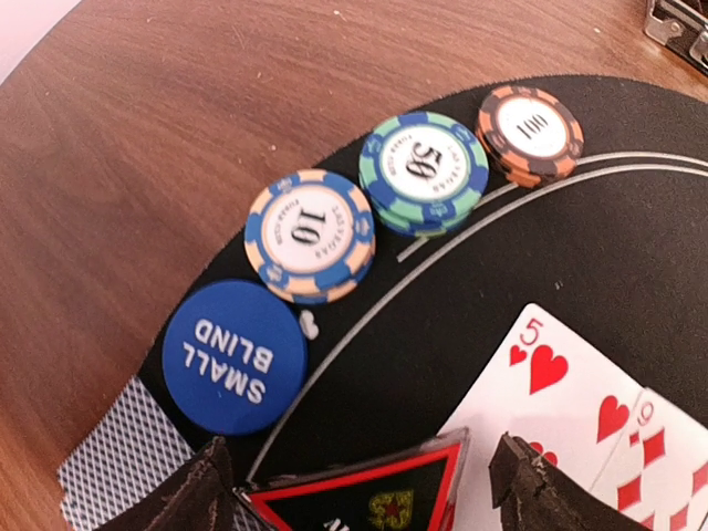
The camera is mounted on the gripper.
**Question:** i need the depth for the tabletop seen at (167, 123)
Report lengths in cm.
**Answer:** about 14.8 cm

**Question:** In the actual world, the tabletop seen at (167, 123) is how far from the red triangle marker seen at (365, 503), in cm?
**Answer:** about 16.9 cm

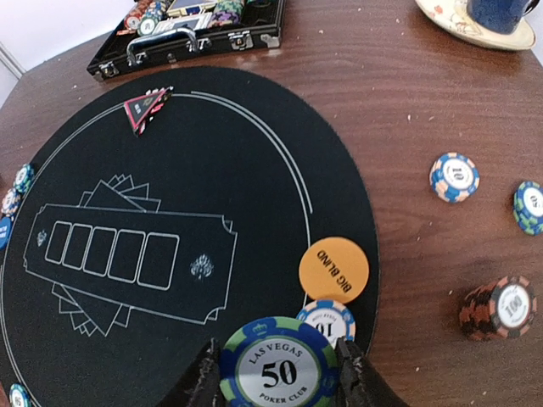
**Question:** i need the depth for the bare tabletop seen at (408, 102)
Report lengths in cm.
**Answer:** about 25.2 cm

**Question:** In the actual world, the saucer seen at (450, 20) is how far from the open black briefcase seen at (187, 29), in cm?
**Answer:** about 35.0 cm

